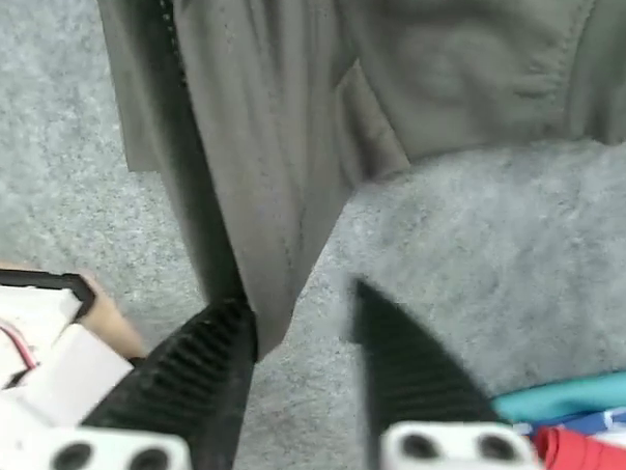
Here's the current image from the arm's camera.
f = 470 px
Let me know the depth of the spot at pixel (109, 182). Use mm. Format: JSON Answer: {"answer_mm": 190}
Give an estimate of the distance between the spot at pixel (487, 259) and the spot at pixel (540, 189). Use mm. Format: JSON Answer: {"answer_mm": 37}
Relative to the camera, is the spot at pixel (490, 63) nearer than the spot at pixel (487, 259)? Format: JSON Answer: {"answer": true}
